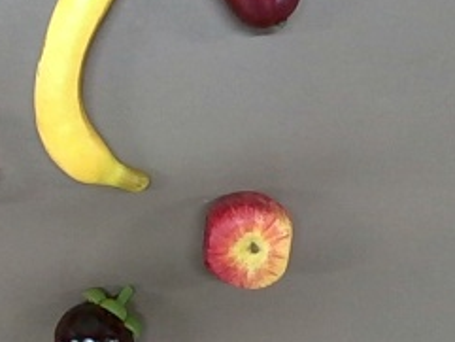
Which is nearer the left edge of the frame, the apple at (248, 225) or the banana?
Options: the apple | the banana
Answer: the banana
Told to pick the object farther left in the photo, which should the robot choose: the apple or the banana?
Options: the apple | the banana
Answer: the banana
